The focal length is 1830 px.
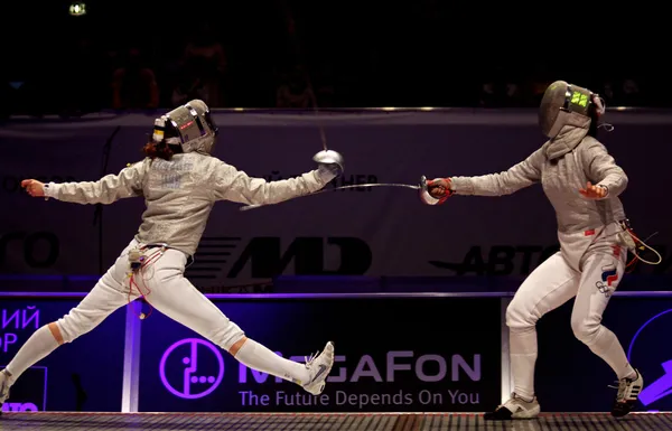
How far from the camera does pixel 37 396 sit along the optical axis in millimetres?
9336

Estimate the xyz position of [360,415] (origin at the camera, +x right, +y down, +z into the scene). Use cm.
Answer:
(11, 90, 818)

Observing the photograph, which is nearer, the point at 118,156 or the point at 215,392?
the point at 215,392

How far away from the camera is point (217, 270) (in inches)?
495

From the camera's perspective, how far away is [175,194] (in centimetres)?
770

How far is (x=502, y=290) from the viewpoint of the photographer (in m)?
10.9

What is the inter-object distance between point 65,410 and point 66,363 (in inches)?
9.9

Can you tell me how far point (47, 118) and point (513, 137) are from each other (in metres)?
3.17

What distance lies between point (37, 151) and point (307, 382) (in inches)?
213

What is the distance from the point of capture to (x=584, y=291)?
7.60m

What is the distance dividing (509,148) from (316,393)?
4882mm

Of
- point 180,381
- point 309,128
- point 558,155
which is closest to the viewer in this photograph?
point 558,155

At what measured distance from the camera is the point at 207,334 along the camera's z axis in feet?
24.7

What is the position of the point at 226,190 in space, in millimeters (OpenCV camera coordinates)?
(-463, -105, 7758)

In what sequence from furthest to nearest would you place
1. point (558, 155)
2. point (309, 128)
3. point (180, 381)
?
1. point (309, 128)
2. point (180, 381)
3. point (558, 155)

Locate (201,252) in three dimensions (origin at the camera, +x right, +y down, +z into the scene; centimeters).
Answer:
(-93, 25, 1260)

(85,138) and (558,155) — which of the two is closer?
(558,155)

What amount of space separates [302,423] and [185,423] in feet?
1.71

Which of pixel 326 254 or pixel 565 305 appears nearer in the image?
pixel 565 305

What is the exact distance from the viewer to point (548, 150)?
7941mm

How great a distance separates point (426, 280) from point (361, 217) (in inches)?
53.9

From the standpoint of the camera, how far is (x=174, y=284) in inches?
294

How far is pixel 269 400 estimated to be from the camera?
912 centimetres
